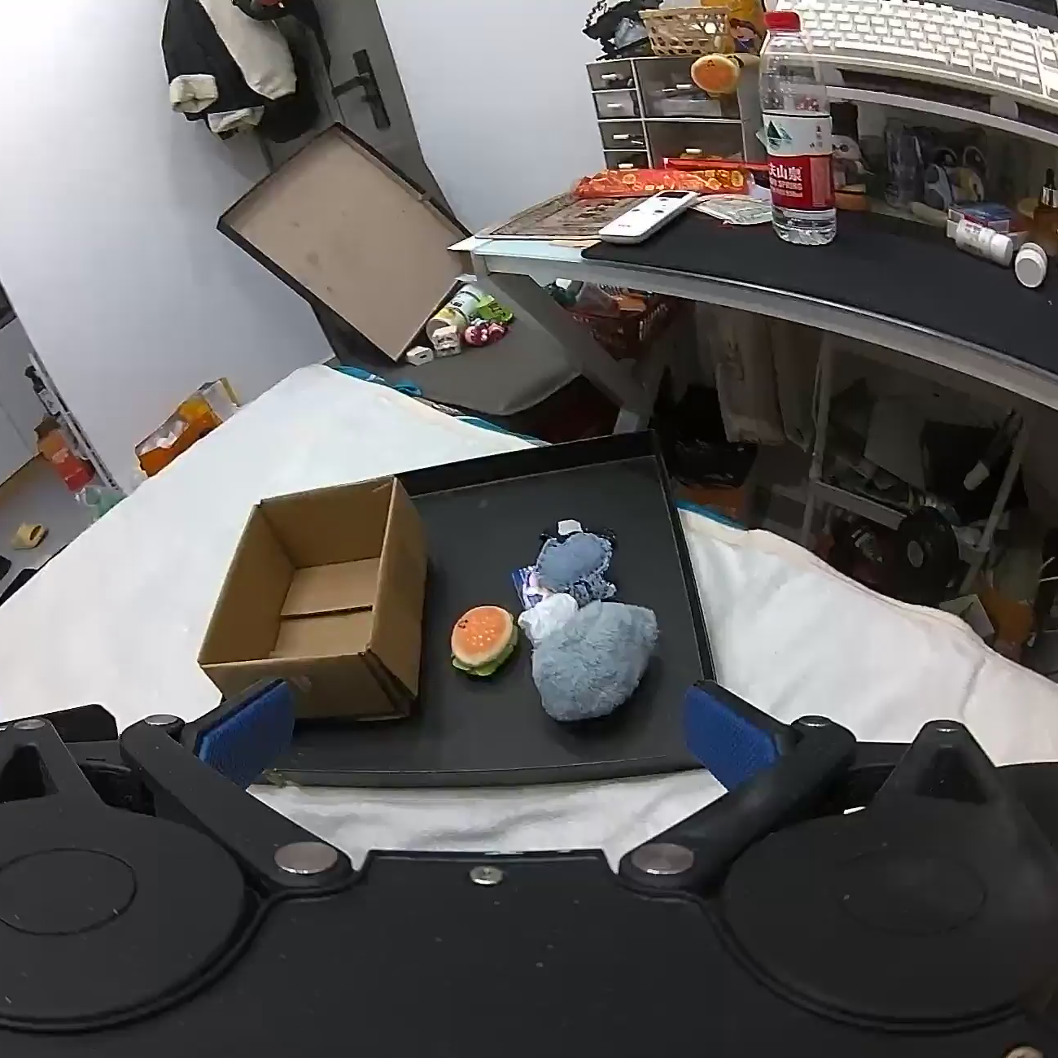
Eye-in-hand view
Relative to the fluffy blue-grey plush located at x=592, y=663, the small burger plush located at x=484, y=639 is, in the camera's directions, 7.3 centimetres to the left, 0.3 centimetres up and 8.6 centimetres forward.
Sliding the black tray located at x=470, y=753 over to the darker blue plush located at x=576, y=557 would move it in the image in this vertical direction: up.
